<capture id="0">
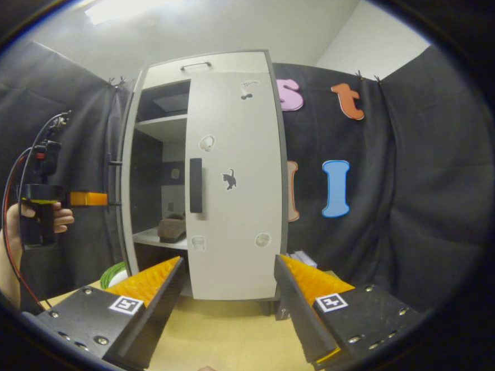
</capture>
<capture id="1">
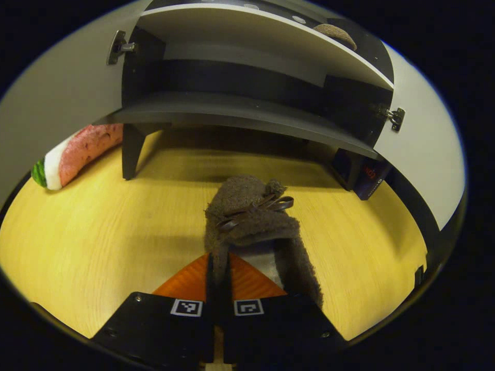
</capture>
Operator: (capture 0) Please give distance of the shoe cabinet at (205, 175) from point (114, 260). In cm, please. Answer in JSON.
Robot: {"value_cm": 92.8}
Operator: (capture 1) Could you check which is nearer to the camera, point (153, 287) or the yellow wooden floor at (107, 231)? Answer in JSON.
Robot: {"value": "point (153, 287)"}
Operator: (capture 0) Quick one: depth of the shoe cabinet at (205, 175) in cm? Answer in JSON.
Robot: {"value_cm": 45.7}
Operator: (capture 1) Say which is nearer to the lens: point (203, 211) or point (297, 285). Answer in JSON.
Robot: {"value": "point (297, 285)"}
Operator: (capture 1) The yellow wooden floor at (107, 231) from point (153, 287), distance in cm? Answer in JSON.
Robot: {"value_cm": 9.8}
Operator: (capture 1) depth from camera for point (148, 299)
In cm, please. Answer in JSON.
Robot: {"value_cm": 5.6}
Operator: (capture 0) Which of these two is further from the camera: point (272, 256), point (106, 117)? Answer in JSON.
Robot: {"value": "point (106, 117)"}
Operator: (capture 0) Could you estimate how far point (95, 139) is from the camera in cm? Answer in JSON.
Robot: {"value_cm": 73.0}
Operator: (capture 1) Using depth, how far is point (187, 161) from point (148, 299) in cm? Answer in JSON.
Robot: {"value_cm": 25.6}
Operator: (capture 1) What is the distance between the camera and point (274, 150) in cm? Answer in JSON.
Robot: {"value_cm": 38.0}
